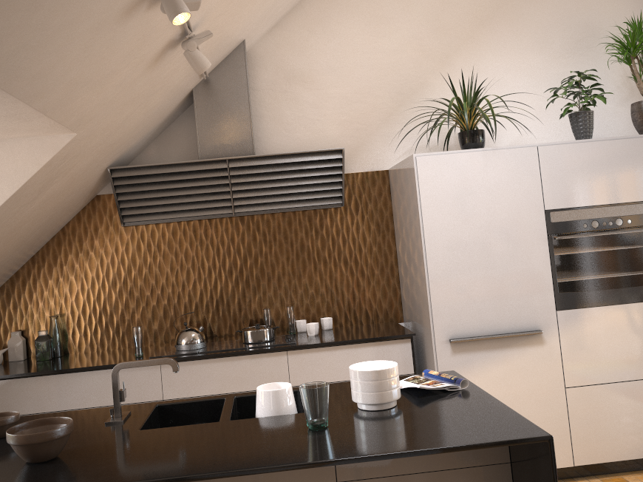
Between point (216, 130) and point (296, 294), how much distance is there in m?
1.26

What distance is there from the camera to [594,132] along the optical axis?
15.7ft

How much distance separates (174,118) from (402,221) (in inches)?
67.7

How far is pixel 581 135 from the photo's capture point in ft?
13.6

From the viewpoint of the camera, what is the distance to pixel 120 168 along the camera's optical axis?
13.6 feet

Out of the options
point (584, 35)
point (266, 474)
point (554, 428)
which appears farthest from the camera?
point (584, 35)

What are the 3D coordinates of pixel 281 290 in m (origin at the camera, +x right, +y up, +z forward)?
(-0.28, -0.35, 4.58)

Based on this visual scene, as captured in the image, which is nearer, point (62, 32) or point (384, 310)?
point (62, 32)

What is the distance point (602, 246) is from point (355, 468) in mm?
2427

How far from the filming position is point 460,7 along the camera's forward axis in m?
4.71

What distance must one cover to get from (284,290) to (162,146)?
1328 mm

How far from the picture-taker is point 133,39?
9.37ft

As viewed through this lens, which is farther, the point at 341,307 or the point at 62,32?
the point at 341,307

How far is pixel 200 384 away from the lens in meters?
3.94

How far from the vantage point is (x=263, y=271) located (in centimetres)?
458

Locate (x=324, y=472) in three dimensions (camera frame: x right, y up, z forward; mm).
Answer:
(10, -775, 2255)

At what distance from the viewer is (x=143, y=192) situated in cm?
431

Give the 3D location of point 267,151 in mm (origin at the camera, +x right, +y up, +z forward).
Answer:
(-384, 628, 4582)

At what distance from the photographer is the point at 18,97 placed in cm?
244

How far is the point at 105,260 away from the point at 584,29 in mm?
3828

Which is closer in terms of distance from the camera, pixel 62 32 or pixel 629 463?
pixel 62 32

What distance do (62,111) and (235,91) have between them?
1.56m

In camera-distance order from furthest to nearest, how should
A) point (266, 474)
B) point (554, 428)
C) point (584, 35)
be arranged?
point (584, 35), point (554, 428), point (266, 474)
